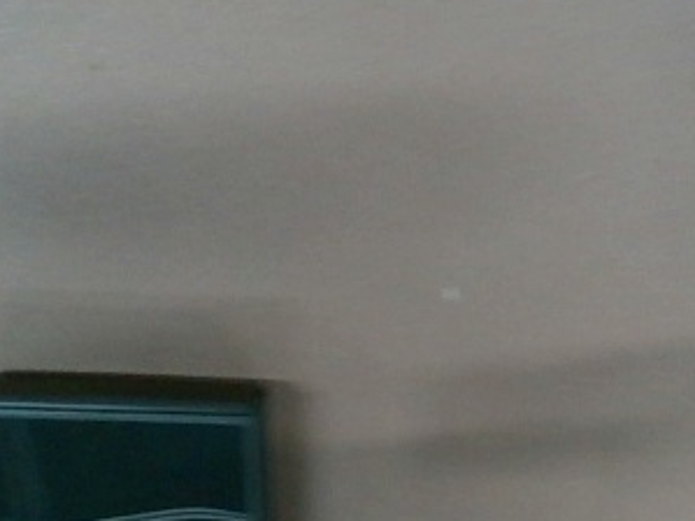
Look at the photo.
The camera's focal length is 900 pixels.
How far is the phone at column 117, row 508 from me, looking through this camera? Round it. 9 in
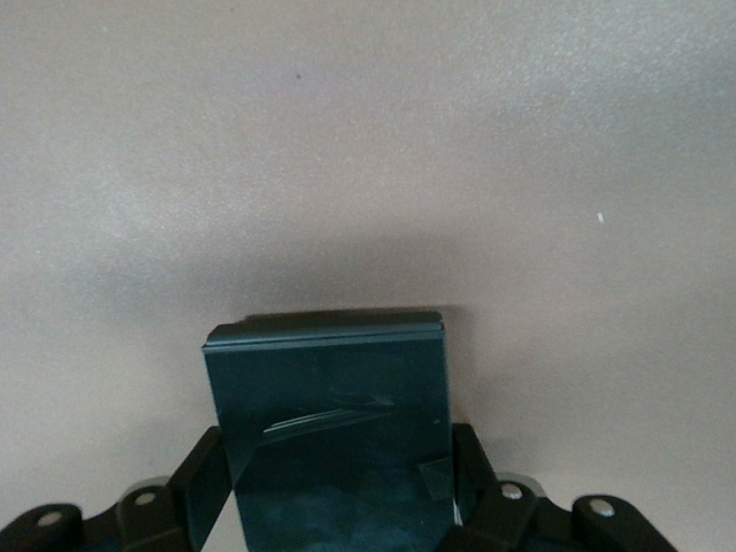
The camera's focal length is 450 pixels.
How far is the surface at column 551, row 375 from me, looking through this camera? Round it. 5 in
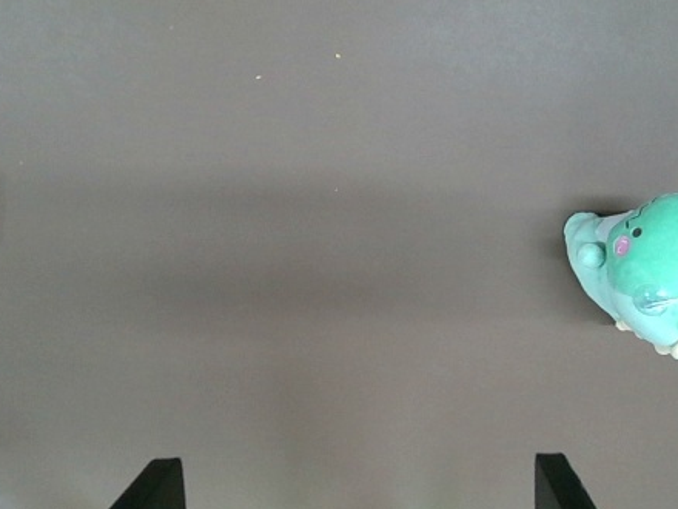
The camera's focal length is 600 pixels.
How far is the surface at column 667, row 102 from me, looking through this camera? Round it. 22 in
